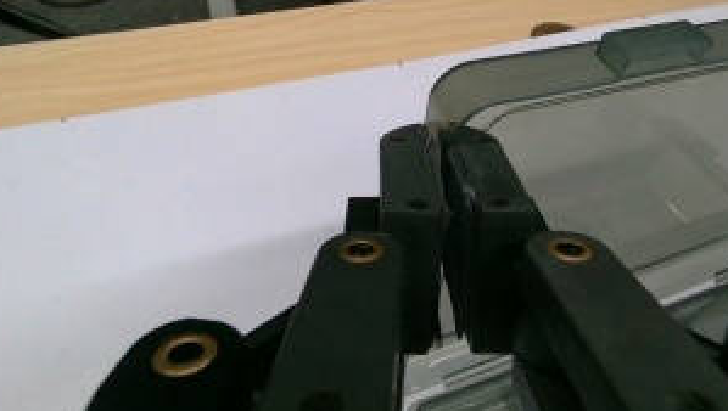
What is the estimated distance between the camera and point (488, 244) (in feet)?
0.266

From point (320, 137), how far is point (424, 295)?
226 millimetres

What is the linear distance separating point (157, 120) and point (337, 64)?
0.128m

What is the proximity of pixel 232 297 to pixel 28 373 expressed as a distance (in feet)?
0.266

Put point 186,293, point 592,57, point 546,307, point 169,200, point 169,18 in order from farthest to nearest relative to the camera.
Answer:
point 169,18
point 169,200
point 186,293
point 592,57
point 546,307

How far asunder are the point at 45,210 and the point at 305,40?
0.201 meters

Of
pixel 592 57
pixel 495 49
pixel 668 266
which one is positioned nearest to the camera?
pixel 592 57

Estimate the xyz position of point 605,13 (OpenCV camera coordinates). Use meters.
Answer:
(0.206, -0.164, 0.427)

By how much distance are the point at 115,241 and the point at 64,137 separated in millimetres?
77

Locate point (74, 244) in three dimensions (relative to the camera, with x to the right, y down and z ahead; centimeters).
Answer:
(-13.3, 1.8, 25.5)

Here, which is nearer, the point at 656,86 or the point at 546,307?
the point at 546,307

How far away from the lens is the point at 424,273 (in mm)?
84

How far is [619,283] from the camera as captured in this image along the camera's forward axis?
65 mm

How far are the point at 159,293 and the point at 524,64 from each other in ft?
0.642

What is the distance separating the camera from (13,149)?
284 millimetres

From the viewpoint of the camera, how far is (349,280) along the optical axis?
6.9 centimetres

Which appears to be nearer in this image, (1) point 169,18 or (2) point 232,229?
(2) point 232,229

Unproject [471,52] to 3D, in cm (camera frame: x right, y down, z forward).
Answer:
(7.4, -10.6, 35.4)

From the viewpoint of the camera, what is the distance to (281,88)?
0.321 metres

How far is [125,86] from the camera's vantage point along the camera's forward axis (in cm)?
34.3

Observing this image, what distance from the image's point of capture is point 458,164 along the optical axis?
9.3 cm

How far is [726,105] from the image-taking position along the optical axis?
0.462 feet

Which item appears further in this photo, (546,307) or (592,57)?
(592,57)
